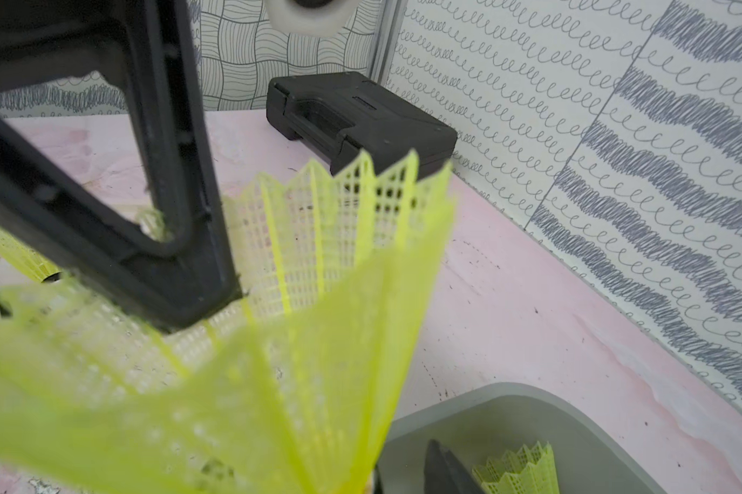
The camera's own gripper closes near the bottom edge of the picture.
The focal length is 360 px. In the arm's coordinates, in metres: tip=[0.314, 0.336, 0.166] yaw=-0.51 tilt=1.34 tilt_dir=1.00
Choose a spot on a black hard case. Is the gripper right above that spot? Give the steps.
Black hard case: at (363, 121)
Going straight down, the gripper lands: below the picture
Offset right in the picture ≈ 0.060 m
Offset up in the picture ≈ 0.439 m
Picture right, in the arm's axes = (cos(yaw), sin(yaw)) = (cos(-0.51), sin(-0.51)) = (0.873, -0.488)
Picture up, in the arm's axes = (-sin(yaw), cos(yaw)) = (0.488, 0.873)
Move = offset right × picture right + offset up × picture up = 0.060 × (0.873, -0.488) + 0.439 × (0.488, 0.873) = (0.267, 0.354) m
Target = tip + move = (0.314, 0.336) + (0.267, 0.354) = (0.581, 0.690) m
Length of the move = √(0.267² + 0.354²) = 0.443 m
Lined up (within 0.02 m)? 0.443 ≥ 0.02, so no
